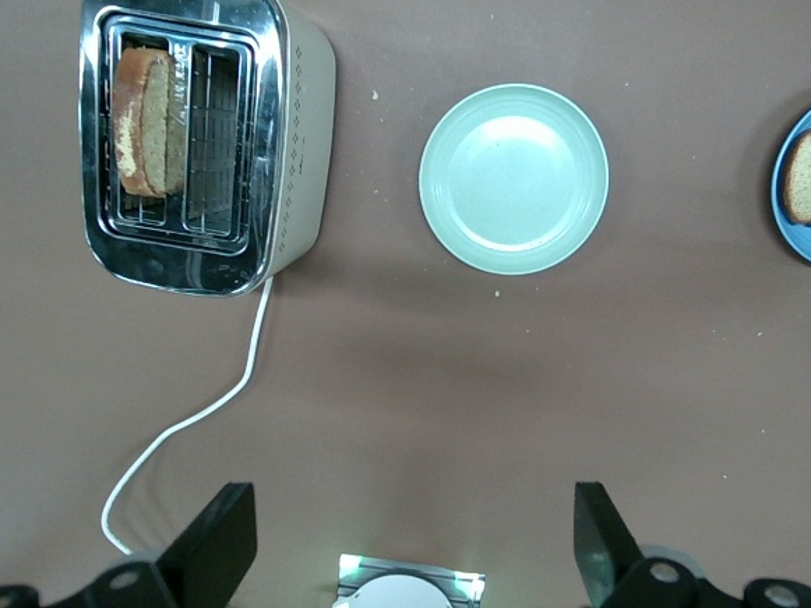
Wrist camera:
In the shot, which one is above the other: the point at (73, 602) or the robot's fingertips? The robot's fingertips appear above the point at (73, 602) in the shot.
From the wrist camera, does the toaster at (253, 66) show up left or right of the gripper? Left, judging by the image.
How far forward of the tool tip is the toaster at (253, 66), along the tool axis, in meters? Something like 0.249 meters.
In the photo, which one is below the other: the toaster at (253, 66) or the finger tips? In the photo, the finger tips are below the toaster at (253, 66).
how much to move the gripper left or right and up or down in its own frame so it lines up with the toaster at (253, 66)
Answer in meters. Go 0.136 meters left and 0.205 meters up.
